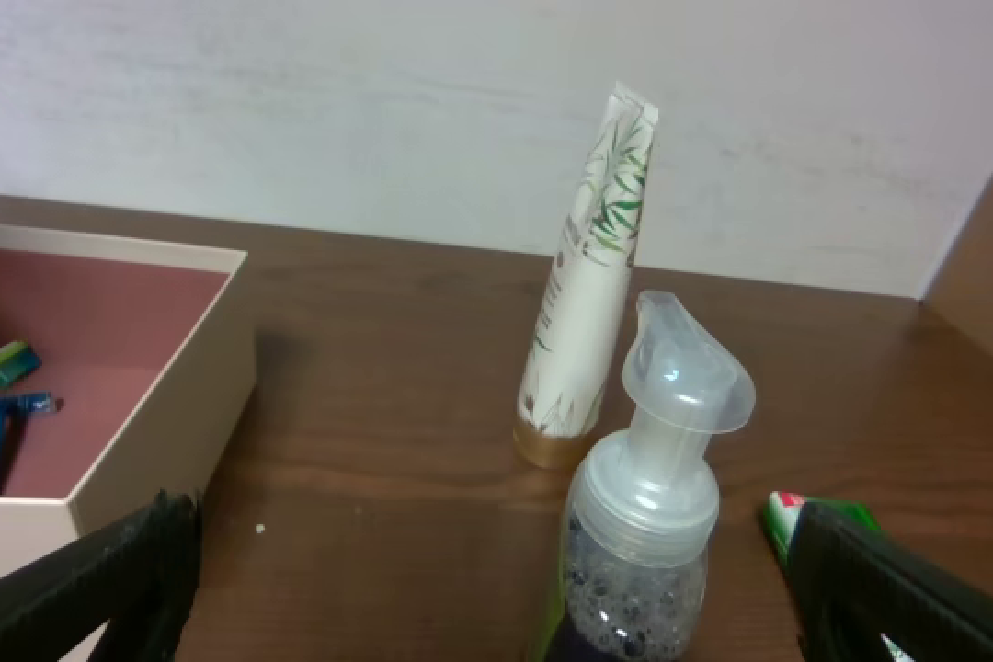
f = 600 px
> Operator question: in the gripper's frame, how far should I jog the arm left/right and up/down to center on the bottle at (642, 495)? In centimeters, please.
Right: 4.1 cm; down: 4.0 cm.
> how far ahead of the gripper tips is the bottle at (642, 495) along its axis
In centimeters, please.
~6.0 cm.
